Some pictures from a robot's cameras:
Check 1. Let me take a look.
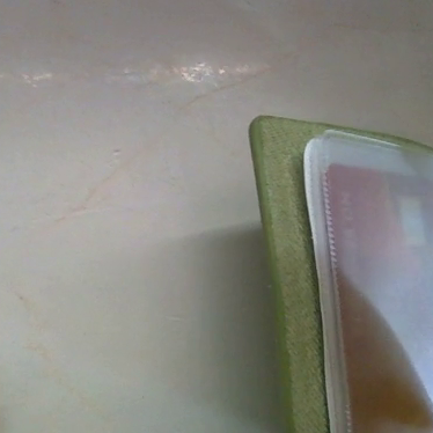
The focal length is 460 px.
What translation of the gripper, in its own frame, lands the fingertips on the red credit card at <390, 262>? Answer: 1.8 in to the right, 0.7 in up and 1.2 in forward
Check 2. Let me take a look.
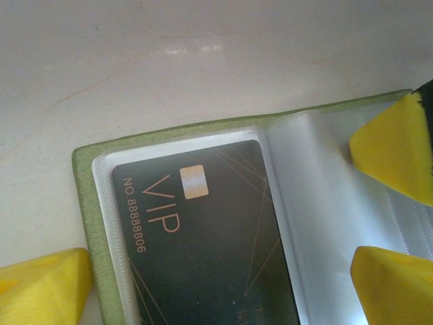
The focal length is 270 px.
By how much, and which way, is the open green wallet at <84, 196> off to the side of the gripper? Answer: 2.0 in to the left
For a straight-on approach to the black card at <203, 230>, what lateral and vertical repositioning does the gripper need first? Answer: 0.3 in to the left and 0.3 in up
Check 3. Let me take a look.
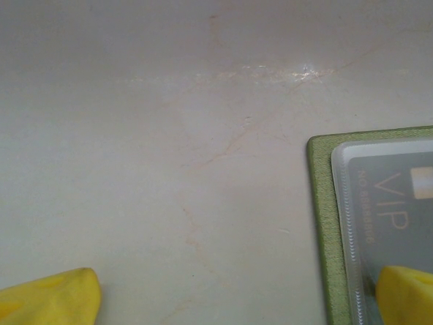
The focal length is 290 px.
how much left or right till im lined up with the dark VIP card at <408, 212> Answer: 2.3 in to the right
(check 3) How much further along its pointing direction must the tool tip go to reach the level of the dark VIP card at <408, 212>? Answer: around 0.5 in
